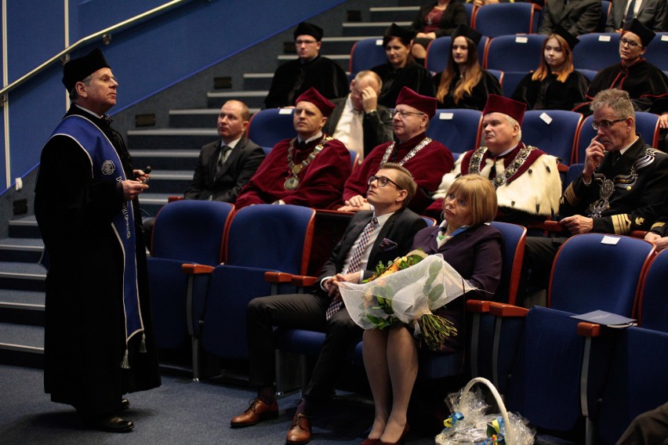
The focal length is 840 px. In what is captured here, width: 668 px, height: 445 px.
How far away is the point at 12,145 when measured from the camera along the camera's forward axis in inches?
253

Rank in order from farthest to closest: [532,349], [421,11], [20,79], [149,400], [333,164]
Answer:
[421,11]
[20,79]
[333,164]
[149,400]
[532,349]

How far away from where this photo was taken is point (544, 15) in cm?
709

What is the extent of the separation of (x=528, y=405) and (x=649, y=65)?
9.76 ft

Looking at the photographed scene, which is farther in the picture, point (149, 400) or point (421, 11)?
point (421, 11)

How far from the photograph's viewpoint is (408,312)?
132 inches

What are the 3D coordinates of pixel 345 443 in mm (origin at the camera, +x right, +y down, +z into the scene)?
(48, 923, 3494)

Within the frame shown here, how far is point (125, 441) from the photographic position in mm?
3496

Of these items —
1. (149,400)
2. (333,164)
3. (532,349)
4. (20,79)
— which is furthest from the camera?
(20,79)

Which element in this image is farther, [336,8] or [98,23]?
[336,8]

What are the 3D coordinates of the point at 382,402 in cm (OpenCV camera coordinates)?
(20, 75, 346)

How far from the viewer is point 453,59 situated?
19.6 ft

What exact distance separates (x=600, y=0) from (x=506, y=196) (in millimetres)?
3436

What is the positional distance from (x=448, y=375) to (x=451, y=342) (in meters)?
0.14

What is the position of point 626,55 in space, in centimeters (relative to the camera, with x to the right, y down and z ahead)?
(188, -108, 537)

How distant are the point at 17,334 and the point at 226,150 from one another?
5.64 ft

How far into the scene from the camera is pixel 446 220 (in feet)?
12.3

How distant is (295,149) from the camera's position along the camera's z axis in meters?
5.26

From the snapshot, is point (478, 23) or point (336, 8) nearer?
point (478, 23)

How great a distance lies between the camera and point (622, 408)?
3053 mm

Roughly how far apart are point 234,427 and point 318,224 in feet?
3.99

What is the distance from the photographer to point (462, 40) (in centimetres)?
586

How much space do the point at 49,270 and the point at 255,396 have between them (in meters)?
1.17
